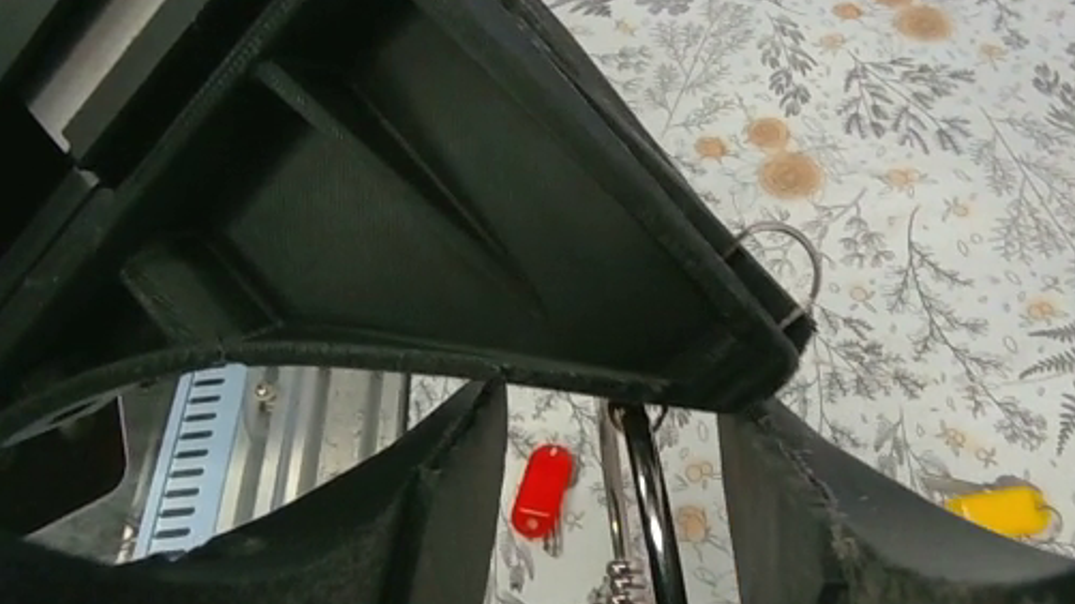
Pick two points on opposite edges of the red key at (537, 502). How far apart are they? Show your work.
True span ≈ 4.6 cm
Opposite edges: (527, 535), (557, 446)
Span in the image = √((557 − 527)² + (535 − 446)²) = 94 px
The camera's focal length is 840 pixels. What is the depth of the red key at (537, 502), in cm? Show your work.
Depth = focal length × true span ÷ span in the image = 840 × 4.6 ÷ 94 = 41.1 cm
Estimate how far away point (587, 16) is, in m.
0.640
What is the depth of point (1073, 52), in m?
0.570
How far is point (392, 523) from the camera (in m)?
0.083
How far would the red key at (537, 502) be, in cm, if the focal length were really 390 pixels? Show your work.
Depth = focal length × true span ÷ span in the image = 390 × 4.6 ÷ 94 = 19.1 cm
